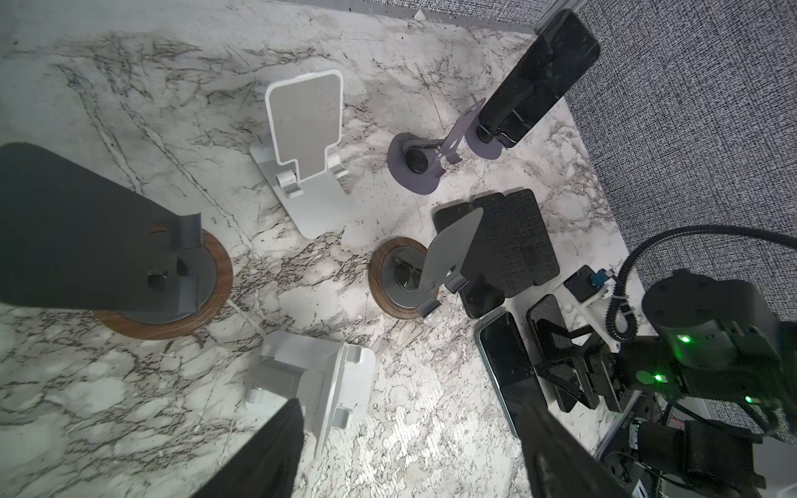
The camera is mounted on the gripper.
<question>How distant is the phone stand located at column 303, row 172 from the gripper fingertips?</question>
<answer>0.236 metres.</answer>
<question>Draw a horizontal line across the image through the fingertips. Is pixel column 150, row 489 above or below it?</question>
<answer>Below.</answer>
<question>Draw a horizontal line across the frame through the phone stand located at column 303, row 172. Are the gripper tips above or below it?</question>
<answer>Below.</answer>
